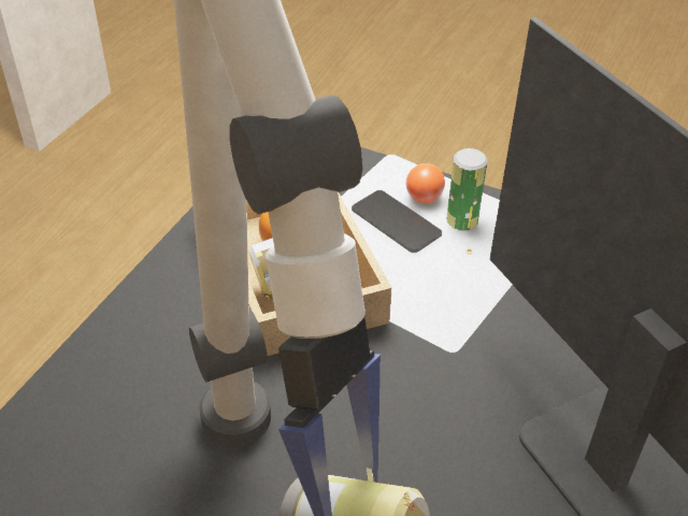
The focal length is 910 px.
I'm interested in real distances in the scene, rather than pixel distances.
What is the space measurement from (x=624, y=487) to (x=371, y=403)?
0.523 m

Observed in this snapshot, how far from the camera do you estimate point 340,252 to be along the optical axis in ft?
2.184

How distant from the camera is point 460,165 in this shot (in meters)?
1.410

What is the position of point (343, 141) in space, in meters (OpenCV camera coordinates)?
(0.000, -0.082, 0.642)

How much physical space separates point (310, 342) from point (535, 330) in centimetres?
73.8

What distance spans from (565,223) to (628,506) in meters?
0.359

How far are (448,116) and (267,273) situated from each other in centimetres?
175.3

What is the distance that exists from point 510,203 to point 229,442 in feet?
1.562

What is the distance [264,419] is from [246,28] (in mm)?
662

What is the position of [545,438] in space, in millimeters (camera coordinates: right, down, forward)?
(263, 235, 1194)

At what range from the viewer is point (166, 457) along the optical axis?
1177 millimetres

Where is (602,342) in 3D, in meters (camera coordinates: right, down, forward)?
(0.311, 0.101, 1.099)

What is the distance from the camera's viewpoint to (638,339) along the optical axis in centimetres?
99.0

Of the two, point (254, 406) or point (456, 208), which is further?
point (456, 208)

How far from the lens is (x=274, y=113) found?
2.097ft

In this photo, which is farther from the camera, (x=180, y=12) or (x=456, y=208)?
(x=456, y=208)

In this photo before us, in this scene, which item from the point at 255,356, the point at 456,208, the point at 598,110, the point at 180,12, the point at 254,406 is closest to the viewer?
the point at 180,12

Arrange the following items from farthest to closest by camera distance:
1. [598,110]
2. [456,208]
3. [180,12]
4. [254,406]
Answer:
[456,208] → [254,406] → [598,110] → [180,12]

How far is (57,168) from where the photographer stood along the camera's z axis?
2713 millimetres

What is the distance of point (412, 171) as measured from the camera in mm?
1517

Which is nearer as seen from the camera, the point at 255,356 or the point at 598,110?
the point at 598,110

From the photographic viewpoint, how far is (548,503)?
113.6 cm

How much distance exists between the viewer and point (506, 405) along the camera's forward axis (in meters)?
1.243
